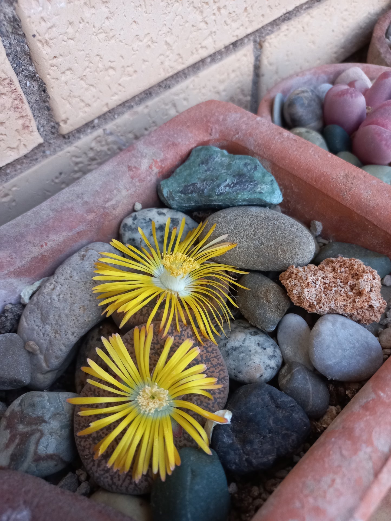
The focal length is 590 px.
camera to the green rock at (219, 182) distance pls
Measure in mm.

163 millimetres

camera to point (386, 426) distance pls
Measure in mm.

121 millimetres

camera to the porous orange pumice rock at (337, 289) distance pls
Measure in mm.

147 millimetres

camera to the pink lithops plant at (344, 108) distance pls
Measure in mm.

196 millimetres

